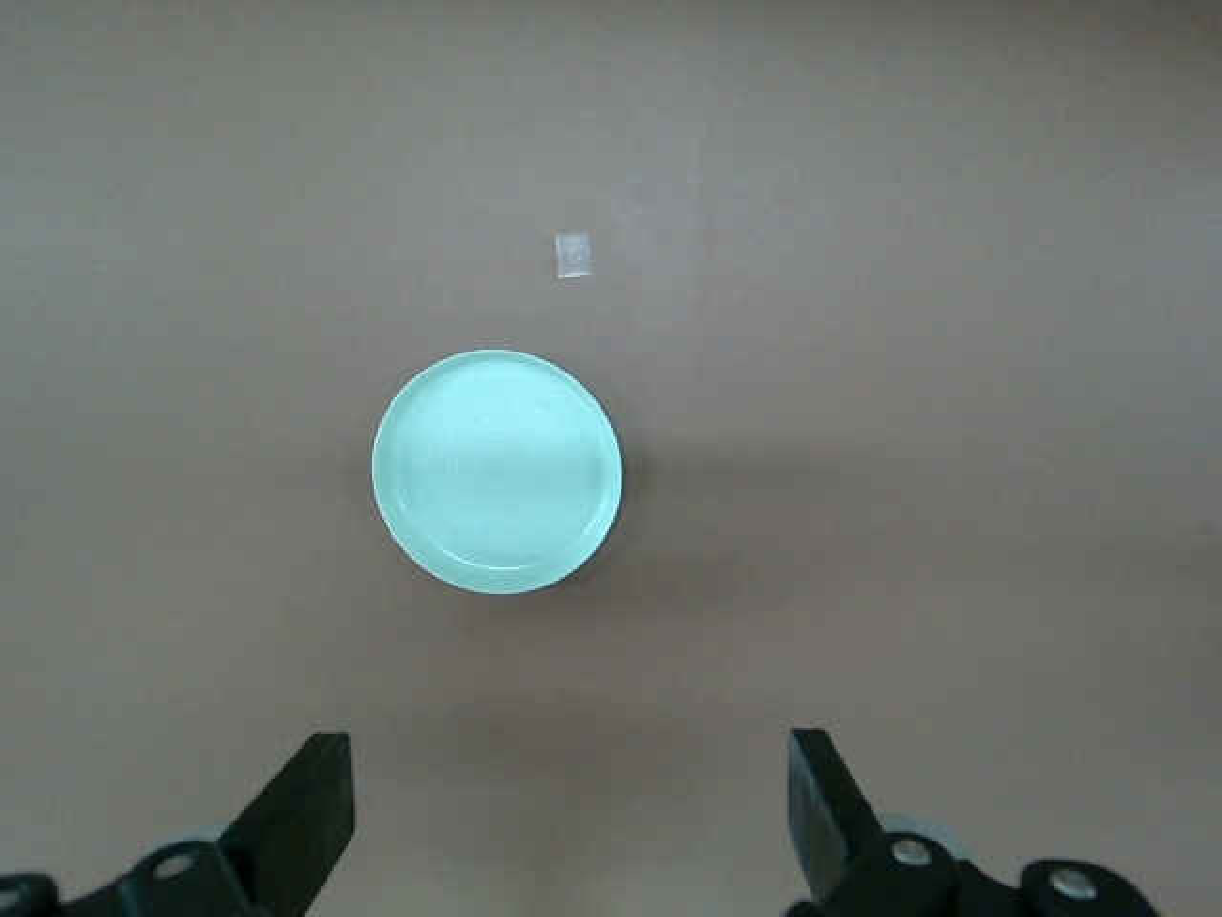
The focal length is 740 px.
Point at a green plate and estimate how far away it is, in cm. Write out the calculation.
Pixel: (499, 472)
Edge pixels: (373, 471), (621, 471)
Size in the image = 621 − 373 = 248 px
Actual size ≈ 18.5 cm
Distance = focal length × actual size ÷ size in the image = 740 × 18.5 ÷ 248 = 55.2 cm
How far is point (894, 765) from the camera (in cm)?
61.1
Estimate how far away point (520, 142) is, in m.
0.514
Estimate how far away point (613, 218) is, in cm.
52.5
